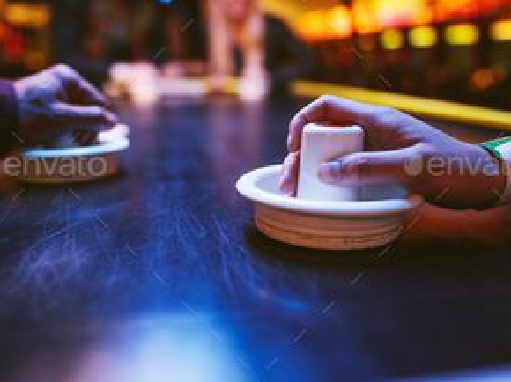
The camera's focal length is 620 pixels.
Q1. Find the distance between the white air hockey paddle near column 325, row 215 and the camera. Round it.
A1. roughly 34 cm

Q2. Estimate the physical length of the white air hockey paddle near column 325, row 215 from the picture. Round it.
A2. roughly 9 cm

